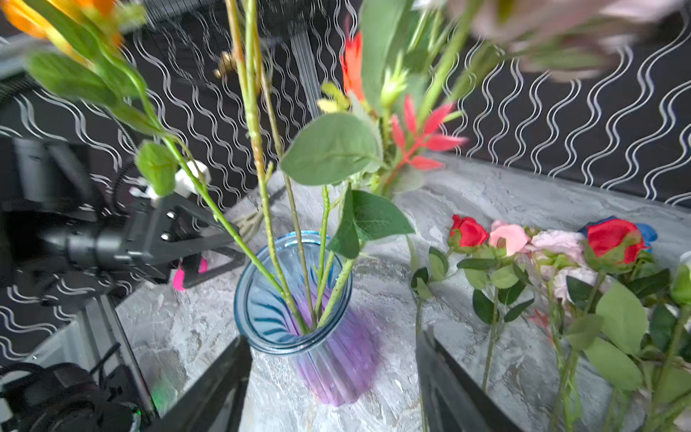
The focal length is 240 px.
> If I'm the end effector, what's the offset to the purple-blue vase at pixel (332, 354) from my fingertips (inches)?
0.0 in to the right, 6.4 in down, 4.2 in forward.
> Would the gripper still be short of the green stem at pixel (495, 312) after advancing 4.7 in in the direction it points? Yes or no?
Yes.
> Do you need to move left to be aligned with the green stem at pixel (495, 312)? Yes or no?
No.
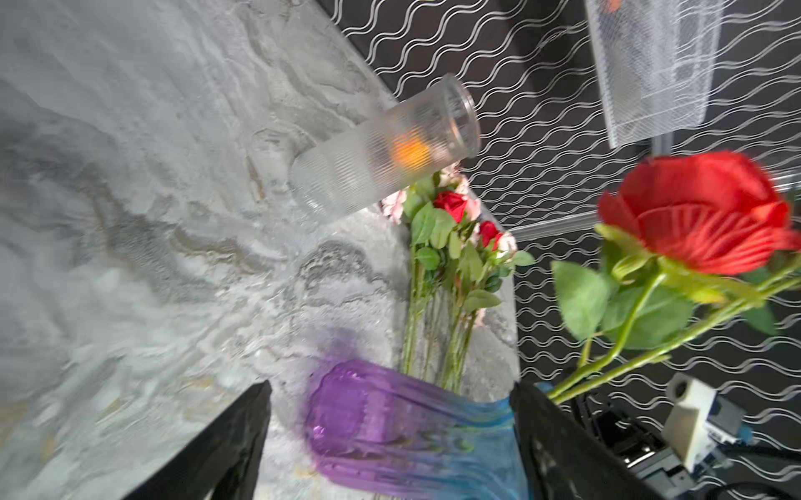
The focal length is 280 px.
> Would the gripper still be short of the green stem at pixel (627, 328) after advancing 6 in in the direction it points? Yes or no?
No.
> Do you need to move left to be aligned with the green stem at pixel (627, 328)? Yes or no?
No.
